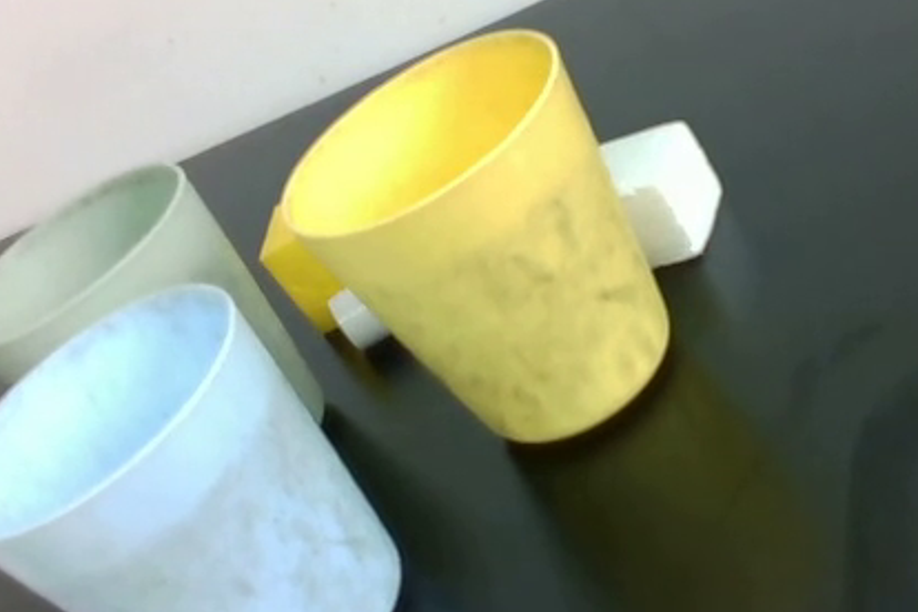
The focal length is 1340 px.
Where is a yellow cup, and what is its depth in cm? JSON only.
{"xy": [457, 200], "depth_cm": 29.9}
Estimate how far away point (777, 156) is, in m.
0.393
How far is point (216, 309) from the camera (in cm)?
31.8
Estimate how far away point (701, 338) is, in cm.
35.0
